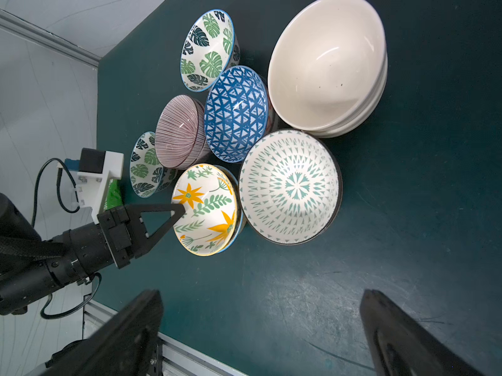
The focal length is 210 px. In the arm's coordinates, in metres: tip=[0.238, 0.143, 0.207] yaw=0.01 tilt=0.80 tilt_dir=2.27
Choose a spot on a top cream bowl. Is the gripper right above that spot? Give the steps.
Top cream bowl: pixel (330, 47)
Going straight down, the gripper lands at: (344, 247)
Gap right in the image ~ 0.006 m (measured parallel to the ground, though from here the point appears left of the landing spot)
Gap up in the image ~ 0.212 m
Image right, in the arm's axes = (cos(yaw), sin(yaw)) = (cos(0.01), sin(0.01)) = (1.000, 0.010)
Image up, in the arm's axes = (-sin(yaw), cos(yaw)) = (-0.010, 1.000)
Move = gap right * image right + gap up * image up = 0.006 * (1.000, 0.010) + 0.212 * (-0.010, 1.000) = (0.004, 0.212) m
Goal = tip + move = (0.238, 0.143) + (0.004, 0.212) = (0.242, 0.355) m
Length of the move = sqrt(0.004**2 + 0.212**2) = 0.212 m
Lined up (within 0.02 m)? 0.212 >= 0.02, so no
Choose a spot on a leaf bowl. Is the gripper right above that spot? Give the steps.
Leaf bowl: pixel (205, 192)
Going straight down, the gripper lands at: (344, 247)
Gap right in the image ~ -0.195 m
Gap up in the image ~ 0.069 m
Image right, in the arm's axes = (cos(yaw), sin(yaw)) = (cos(0.01), sin(0.01)) = (1.000, 0.010)
Image up, in the arm's axes = (-sin(yaw), cos(yaw)) = (-0.010, 1.000)
Move = gap right * image right + gap up * image up = -0.195 * (1.000, 0.010) + 0.069 * (-0.010, 1.000) = (-0.196, 0.067) m
Goal = tip + move = (0.238, 0.143) + (-0.196, 0.067) = (0.042, 0.210) m
Length of the move = sqrt((-0.196)**2 + 0.067**2) = 0.207 m
Lined up (within 0.02 m)? 0.207 >= 0.02, so no
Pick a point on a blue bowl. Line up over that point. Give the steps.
Blue bowl: pixel (236, 111)
Going straight down, the gripper lands at: (344, 247)
Gap right in the image ~ -0.143 m
Gap up in the image ~ 0.186 m
Image right, in the arm's axes = (cos(yaw), sin(yaw)) = (cos(0.01), sin(0.01)) = (1.000, 0.010)
Image up, in the arm's axes = (-sin(yaw), cos(yaw)) = (-0.010, 1.000)
Move = gap right * image right + gap up * image up = -0.143 * (1.000, 0.010) + 0.186 * (-0.010, 1.000) = (-0.145, 0.185) m
Goal = tip + move = (0.238, 0.143) + (-0.145, 0.185) = (0.093, 0.328) m
Length of the move = sqrt((-0.145)**2 + 0.185**2) = 0.235 m
Lined up before the move (within 0.02 m)? 0.235 >= 0.02, so no
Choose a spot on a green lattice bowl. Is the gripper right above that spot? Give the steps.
Green lattice bowl: pixel (291, 179)
Going straight down, the gripper lands at: (344, 247)
Gap right in the image ~ -0.056 m
Gap up in the image ~ 0.081 m
Image right, in the arm's axes = (cos(yaw), sin(yaw)) = (cos(0.01), sin(0.01)) = (1.000, 0.010)
Image up, in the arm's axes = (-sin(yaw), cos(yaw)) = (-0.010, 1.000)
Move = gap right * image right + gap up * image up = -0.056 * (1.000, 0.010) + 0.081 * (-0.010, 1.000) = (-0.057, 0.080) m
Goal = tip + move = (0.238, 0.143) + (-0.057, 0.080) = (0.181, 0.223) m
Length of the move = sqrt((-0.057)**2 + 0.080**2) = 0.098 m
Lined up (within 0.02 m)? 0.098 >= 0.02, so no
